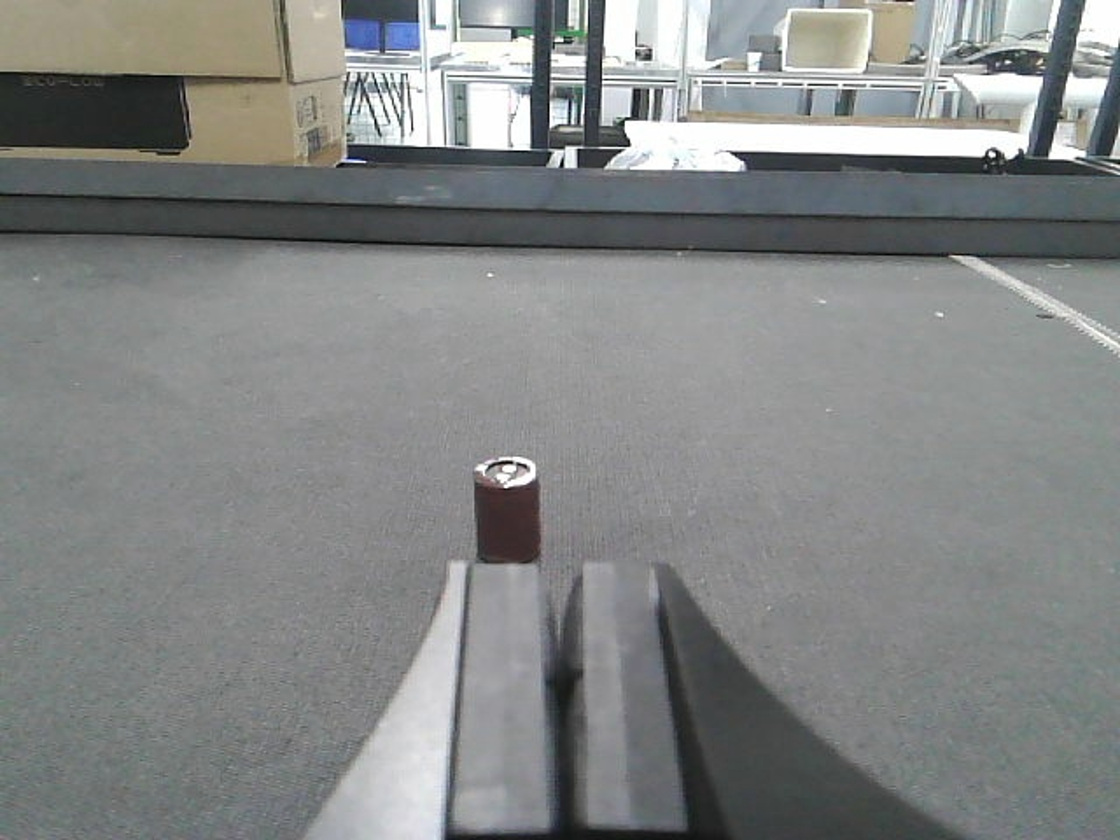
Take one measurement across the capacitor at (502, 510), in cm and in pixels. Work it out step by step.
Real span ≈ 2.9 cm
Edge pixels: (474, 511), (539, 509)
Apparent span = √((539 - 474)² + (511 - 509)²) = 65 px
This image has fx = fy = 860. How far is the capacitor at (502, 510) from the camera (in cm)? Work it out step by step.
Depth = focal length × real span / apparent span = 860 × 2.9 / 65 = 38.4 cm
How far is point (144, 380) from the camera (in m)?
0.570
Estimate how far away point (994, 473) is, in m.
0.476
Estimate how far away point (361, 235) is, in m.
0.914
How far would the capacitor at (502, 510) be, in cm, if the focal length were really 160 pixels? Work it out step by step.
Depth = focal length × real span / apparent span = 160 × 2.9 / 65 = 7.1 cm
